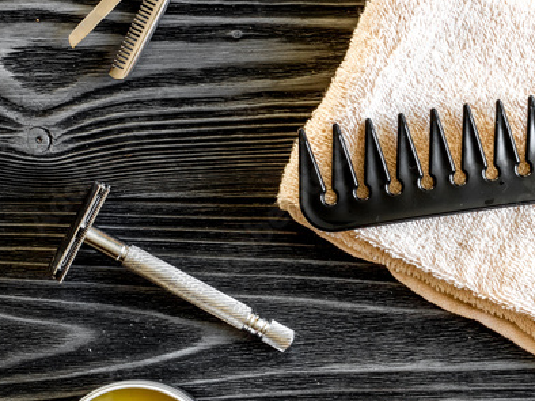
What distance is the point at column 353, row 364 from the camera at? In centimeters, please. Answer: 46.2cm
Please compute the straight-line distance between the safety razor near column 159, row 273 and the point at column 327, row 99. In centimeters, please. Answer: 9.6cm
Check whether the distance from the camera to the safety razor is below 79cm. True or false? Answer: true
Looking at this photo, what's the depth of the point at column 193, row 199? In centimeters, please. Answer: 46.1cm
